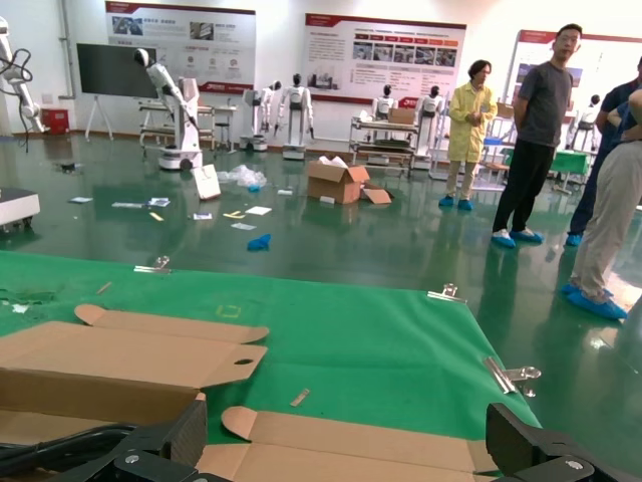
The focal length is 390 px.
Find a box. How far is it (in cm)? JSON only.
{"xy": [337, 183], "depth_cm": 441.5}
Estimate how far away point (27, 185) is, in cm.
404.9
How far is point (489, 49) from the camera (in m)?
5.99
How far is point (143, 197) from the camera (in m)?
4.03
